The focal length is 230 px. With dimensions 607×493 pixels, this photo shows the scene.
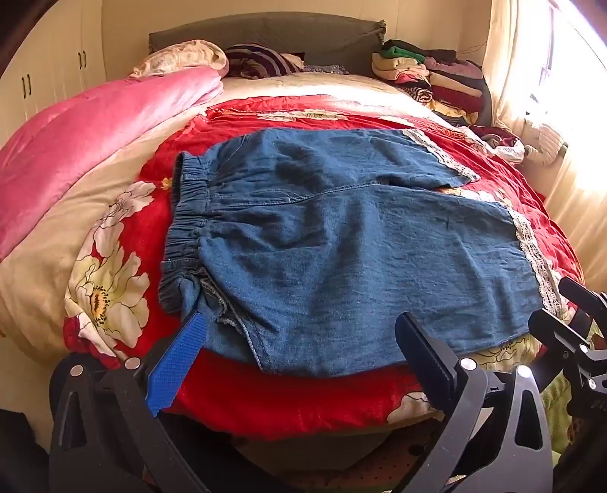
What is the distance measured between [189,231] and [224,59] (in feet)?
4.591

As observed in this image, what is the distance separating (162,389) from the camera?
0.061 metres

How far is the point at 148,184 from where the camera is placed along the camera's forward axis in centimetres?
28.1

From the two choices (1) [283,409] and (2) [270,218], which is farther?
(2) [270,218]

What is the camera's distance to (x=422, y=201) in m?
0.250

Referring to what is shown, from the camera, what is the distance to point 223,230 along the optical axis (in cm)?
20.6

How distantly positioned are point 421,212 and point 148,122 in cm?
70.5

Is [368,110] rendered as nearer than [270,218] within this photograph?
No

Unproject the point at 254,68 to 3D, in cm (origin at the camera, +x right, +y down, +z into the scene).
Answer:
(-30.4, -114.9, 111.8)

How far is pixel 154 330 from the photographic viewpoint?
0.504 ft

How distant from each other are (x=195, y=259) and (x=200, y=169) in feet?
0.491

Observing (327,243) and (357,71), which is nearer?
(327,243)

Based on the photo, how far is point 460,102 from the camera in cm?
120.4

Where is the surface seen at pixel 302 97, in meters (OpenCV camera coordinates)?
(-0.003, -0.470, 0.606)

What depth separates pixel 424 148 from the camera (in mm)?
403

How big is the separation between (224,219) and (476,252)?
0.928ft

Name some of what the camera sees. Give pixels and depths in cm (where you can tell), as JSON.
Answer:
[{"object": "bed", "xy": [288, 409], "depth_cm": 14.5}, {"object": "red floral quilt", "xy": [504, 182]}, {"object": "pink blanket", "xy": [95, 140]}, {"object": "grey headboard", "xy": [265, 34]}]

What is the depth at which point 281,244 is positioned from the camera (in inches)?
8.15
